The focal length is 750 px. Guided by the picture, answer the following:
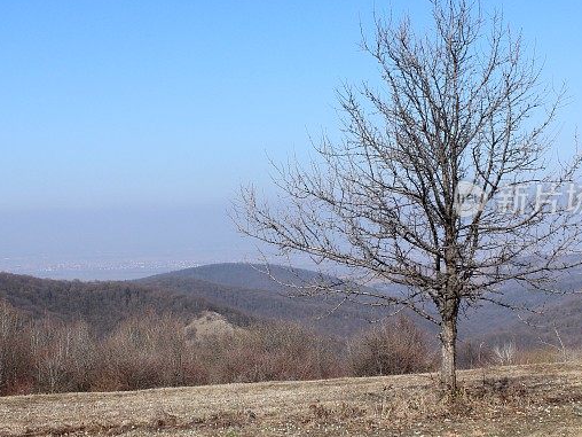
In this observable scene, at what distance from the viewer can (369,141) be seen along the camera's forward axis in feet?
40.5

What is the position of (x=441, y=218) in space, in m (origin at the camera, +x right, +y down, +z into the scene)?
(2.43, 0.00, 12.29)

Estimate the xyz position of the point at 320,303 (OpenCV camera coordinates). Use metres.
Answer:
(0.61, 1.78, 15.87)

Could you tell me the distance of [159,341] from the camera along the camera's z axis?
186 feet

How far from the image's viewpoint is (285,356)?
2305 inches

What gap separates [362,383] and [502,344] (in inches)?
1488

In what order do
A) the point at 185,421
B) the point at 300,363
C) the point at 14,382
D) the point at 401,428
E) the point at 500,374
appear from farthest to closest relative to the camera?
the point at 300,363, the point at 14,382, the point at 500,374, the point at 185,421, the point at 401,428

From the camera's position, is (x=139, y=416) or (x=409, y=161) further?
(x=139, y=416)

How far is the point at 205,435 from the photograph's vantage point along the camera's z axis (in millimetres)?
11849

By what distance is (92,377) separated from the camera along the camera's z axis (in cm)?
4347

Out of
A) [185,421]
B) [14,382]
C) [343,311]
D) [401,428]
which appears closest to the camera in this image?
[401,428]

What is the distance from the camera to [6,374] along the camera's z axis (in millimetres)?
44448

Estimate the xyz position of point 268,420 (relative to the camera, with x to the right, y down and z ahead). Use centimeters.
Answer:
(-40, 354, 1331)

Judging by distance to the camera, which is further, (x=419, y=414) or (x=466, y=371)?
(x=466, y=371)

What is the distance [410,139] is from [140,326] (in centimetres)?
5220

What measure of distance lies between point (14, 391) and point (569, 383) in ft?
113

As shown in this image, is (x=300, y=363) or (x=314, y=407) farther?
(x=300, y=363)

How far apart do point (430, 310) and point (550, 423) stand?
12.4 ft

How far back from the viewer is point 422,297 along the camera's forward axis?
1267 centimetres

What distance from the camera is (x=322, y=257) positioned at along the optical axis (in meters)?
12.5

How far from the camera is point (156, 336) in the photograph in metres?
57.6

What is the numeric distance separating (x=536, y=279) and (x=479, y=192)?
5.53 feet

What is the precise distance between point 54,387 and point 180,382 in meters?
8.69
